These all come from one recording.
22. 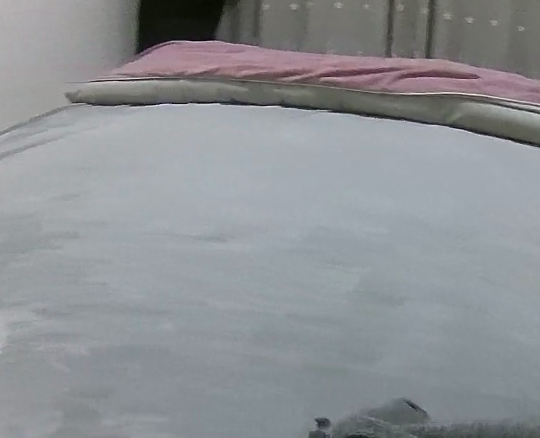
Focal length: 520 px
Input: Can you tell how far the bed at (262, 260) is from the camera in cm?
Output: about 52.5 centimetres
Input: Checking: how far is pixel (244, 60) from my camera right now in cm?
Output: about 140.7 centimetres
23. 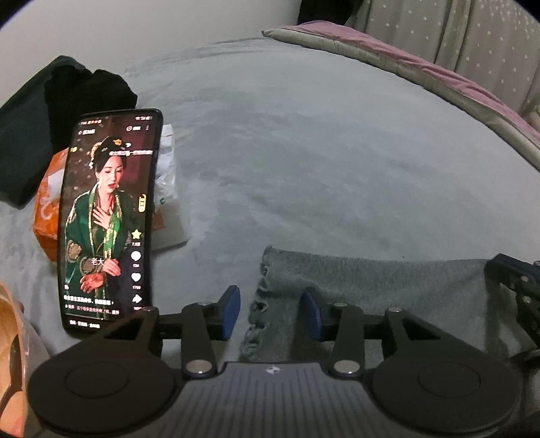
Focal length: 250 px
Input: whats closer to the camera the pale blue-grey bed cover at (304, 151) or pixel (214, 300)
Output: pixel (214, 300)
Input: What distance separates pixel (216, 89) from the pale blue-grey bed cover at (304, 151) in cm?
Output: about 23.4 centimetres
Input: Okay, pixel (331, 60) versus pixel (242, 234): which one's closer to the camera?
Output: pixel (242, 234)
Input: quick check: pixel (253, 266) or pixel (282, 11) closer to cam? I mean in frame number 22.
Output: pixel (253, 266)
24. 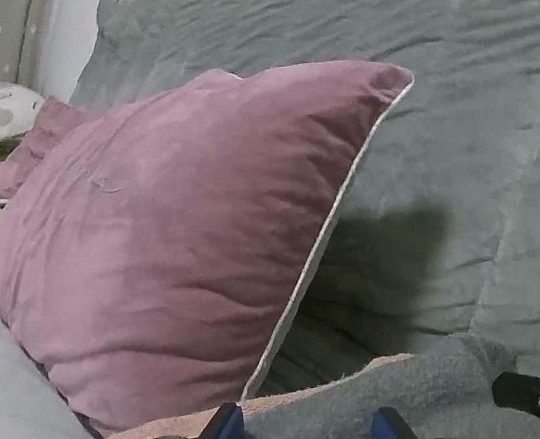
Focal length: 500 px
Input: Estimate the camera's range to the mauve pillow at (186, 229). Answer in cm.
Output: about 37.9 centimetres
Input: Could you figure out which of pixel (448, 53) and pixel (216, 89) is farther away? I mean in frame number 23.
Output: pixel (448, 53)
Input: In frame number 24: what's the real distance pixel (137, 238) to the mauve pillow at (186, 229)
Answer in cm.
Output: about 5.0 centimetres
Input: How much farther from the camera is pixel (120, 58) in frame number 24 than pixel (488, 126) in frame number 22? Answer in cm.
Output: 16.4 centimetres
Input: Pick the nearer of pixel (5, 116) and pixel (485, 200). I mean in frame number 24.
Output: pixel (485, 200)
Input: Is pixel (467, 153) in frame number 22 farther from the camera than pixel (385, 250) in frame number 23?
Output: yes
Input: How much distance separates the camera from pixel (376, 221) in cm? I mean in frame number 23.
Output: about 21.4 centimetres
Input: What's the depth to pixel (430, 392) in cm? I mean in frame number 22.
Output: about 34.1 centimetres
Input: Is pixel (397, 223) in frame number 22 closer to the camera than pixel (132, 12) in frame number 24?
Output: yes
